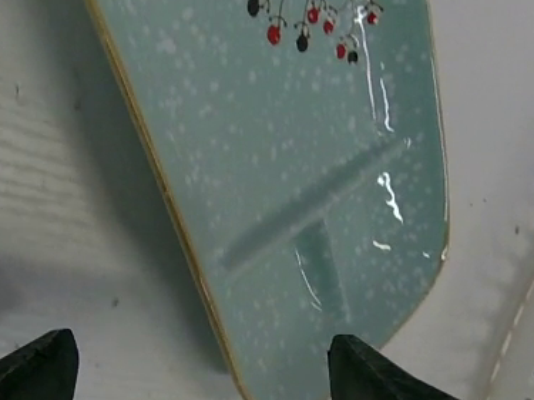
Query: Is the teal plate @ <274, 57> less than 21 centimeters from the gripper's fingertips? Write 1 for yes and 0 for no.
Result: 1
